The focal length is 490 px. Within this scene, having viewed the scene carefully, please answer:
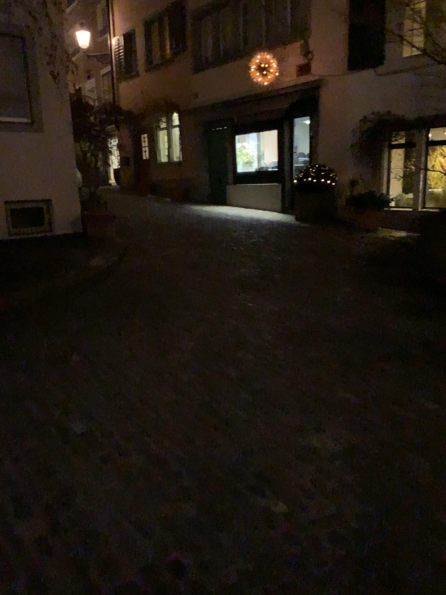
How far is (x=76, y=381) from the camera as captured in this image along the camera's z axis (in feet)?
10.3

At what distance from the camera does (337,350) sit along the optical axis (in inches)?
143

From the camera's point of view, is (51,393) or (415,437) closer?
(415,437)

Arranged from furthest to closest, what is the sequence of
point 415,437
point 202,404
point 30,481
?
point 202,404, point 415,437, point 30,481

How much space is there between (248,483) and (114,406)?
3.35 feet

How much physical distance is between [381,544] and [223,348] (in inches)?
80.1

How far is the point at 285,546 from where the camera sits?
5.81 ft

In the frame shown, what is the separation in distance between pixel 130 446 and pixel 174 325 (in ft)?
6.06

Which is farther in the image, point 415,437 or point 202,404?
point 202,404

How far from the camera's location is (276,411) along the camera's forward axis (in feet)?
9.01

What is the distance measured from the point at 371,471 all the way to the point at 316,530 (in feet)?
1.61

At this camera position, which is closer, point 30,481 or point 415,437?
point 30,481

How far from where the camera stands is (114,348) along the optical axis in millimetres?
3676

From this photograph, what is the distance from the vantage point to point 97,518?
191 centimetres

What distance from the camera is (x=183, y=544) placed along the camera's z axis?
5.84 ft

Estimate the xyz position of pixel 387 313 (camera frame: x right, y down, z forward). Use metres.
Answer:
(1.52, 0.21, 4.52)

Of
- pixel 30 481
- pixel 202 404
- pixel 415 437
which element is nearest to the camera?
pixel 30 481

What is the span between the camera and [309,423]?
2.62 metres

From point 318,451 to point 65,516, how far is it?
116cm

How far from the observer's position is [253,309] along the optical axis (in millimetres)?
4625

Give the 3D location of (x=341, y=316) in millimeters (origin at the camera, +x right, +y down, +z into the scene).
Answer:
(1072, 225, 4430)

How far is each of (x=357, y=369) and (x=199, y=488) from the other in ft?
5.28

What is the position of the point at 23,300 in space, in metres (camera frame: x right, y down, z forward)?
(-1.96, 0.09, 4.88)
